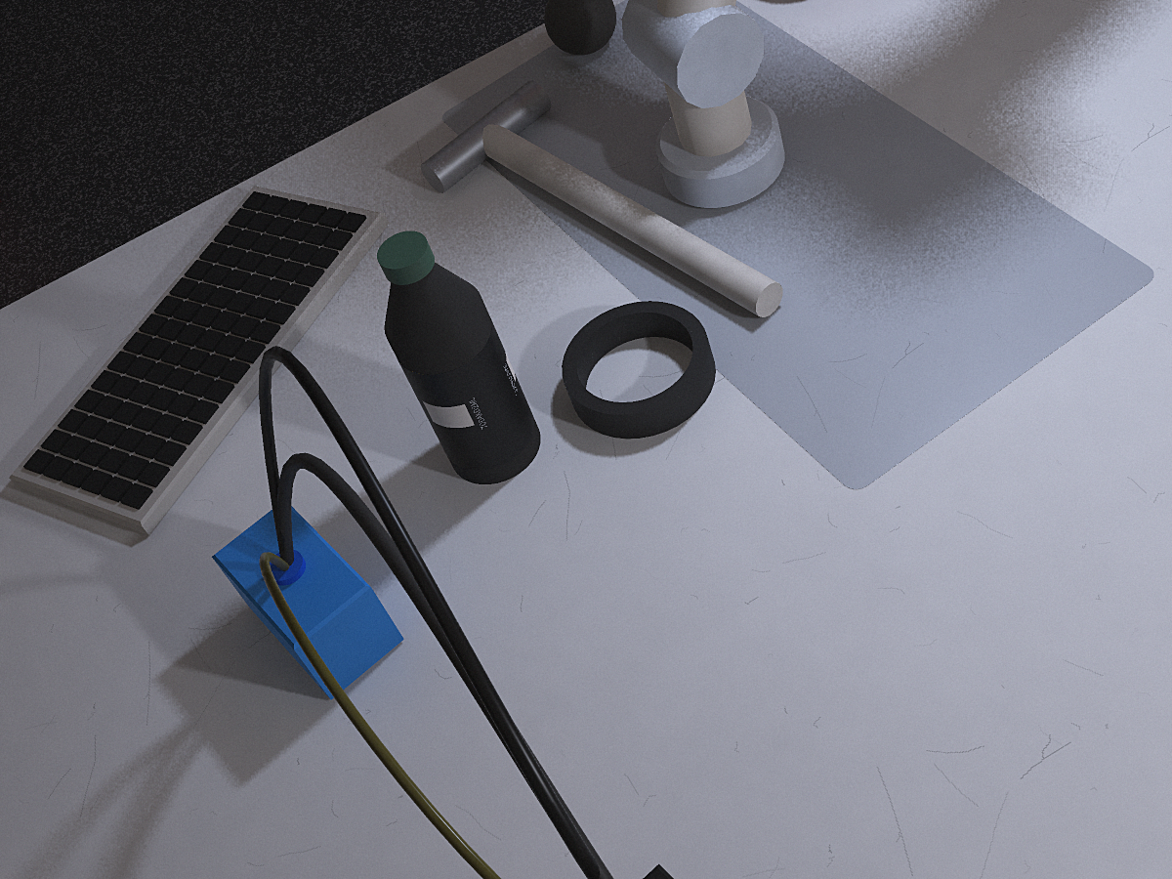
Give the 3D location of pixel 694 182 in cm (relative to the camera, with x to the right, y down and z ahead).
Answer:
(7.5, -17.7, 110.6)

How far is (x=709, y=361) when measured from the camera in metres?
1.01

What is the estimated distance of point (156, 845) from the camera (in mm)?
912

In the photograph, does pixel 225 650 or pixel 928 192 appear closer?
pixel 225 650

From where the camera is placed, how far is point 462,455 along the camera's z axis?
1000 mm

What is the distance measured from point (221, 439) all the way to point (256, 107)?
191.7cm

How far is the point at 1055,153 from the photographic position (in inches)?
42.36

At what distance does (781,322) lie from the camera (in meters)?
1.04

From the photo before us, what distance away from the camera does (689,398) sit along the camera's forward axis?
39.41 inches

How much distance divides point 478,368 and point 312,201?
1.127 ft

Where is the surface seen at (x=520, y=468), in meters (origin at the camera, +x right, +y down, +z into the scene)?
(-0.042, 0.018, 1.016)

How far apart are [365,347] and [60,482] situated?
22.8 centimetres

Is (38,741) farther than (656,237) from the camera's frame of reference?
No

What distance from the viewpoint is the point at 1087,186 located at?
1.05 metres

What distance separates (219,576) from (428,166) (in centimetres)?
35.5

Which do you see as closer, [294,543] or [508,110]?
[294,543]

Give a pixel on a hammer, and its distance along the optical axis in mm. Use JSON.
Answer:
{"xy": [594, 198], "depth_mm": 1129}

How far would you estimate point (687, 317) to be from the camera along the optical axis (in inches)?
40.66
